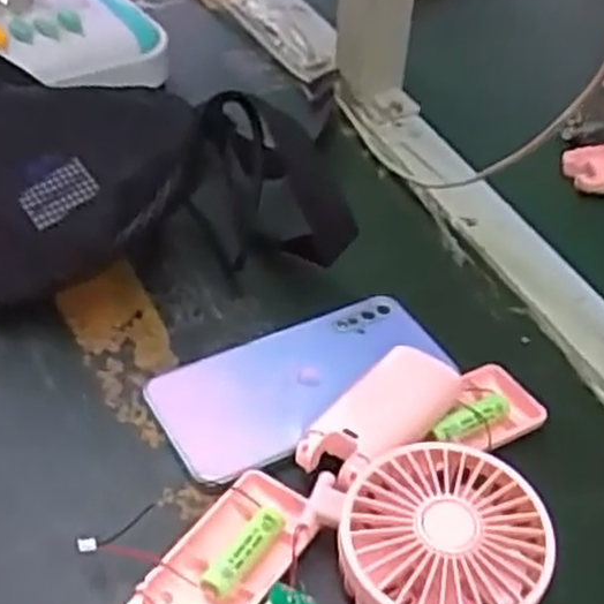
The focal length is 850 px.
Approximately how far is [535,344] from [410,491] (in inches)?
6.74

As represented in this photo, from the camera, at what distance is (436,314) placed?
0.503 meters

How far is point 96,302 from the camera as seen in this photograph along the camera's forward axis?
0.496 meters

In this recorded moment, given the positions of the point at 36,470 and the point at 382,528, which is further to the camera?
the point at 36,470

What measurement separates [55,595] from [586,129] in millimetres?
515

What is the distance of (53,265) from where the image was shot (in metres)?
0.465

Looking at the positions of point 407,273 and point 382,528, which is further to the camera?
point 407,273

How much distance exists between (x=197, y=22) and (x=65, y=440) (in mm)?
457

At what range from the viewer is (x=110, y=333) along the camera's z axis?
0.484 m

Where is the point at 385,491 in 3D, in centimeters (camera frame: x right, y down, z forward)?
(3.6, 8.2, 36.4)

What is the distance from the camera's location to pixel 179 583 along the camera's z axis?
359mm

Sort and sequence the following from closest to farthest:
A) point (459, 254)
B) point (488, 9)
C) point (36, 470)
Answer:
point (36, 470) < point (459, 254) < point (488, 9)

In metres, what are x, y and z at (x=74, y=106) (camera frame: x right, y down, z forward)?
(-0.128, -0.109, 0.492)

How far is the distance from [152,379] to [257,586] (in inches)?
5.19

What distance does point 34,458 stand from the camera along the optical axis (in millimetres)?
415

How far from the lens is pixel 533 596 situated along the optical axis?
335 mm

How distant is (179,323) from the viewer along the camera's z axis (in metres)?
0.486

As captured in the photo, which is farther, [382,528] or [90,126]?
[90,126]

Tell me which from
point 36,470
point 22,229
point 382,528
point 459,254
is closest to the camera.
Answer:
point 382,528

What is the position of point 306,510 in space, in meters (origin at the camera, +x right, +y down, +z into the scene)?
(0.002, 0.093, 0.375)

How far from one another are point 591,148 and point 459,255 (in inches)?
6.53

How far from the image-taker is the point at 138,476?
0.410 m

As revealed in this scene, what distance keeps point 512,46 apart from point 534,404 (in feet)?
3.325
